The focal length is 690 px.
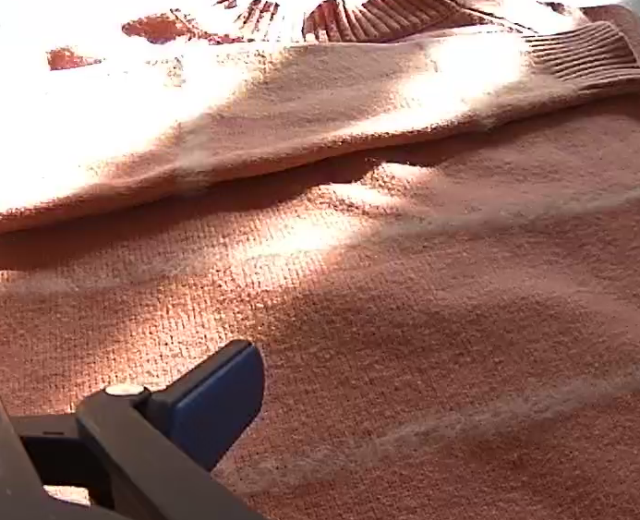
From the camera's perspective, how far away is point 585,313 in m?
0.242

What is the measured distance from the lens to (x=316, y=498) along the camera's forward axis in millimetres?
195

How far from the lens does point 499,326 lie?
23.6 centimetres

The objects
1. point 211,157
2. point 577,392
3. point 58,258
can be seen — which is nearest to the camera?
point 577,392

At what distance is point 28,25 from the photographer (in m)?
0.441

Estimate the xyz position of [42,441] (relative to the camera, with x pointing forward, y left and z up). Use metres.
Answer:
(0.096, 0.042, -0.027)

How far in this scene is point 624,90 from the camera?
1.161 feet

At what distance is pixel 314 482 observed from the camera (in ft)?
0.651

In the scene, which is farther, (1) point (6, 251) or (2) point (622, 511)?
(1) point (6, 251)

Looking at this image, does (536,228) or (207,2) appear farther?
(207,2)

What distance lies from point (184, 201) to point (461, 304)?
0.120 m

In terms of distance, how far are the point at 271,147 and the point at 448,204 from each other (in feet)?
0.263

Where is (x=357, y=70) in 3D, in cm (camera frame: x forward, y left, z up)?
(36.6, -1.9, 10.3)

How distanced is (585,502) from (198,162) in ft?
0.644

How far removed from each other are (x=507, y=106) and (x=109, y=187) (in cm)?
19.3

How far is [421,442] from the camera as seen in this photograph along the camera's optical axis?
8.18 inches

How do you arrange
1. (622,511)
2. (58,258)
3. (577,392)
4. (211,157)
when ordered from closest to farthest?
(622,511)
(577,392)
(58,258)
(211,157)

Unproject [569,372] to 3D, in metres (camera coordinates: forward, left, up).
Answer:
(0.224, -0.084, -0.040)

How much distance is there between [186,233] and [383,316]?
0.086 metres

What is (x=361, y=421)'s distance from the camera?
8.41 inches

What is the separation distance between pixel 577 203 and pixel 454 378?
112 mm

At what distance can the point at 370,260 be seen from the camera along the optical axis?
0.259 meters
